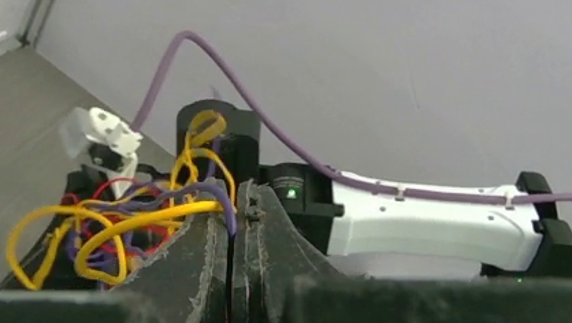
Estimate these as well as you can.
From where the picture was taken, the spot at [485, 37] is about 808 millimetres away.
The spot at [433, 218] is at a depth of 511 millimetres.
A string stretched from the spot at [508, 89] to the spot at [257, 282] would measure 823 millimetres.
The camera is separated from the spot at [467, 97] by 856 millimetres.
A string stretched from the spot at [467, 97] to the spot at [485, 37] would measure 91 millimetres.
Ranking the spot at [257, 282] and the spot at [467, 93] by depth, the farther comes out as the spot at [467, 93].
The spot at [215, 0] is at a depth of 889 millimetres.
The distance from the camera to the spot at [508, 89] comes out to 835 millimetres.
